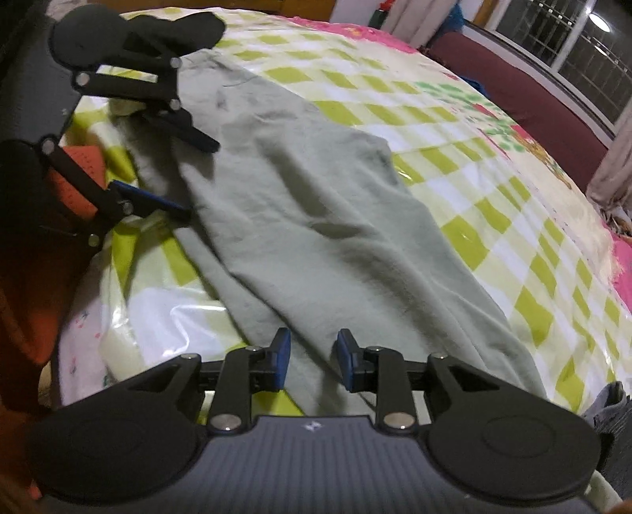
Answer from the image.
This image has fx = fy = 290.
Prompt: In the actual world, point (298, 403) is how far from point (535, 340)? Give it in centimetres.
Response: 25.2 cm

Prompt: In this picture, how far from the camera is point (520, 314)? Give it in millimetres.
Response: 245 mm

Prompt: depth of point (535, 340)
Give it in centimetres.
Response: 23.6 cm

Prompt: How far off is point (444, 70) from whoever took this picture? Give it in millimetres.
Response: 1003 mm

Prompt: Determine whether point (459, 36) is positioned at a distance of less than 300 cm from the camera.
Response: Yes

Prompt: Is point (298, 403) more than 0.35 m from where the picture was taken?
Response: No

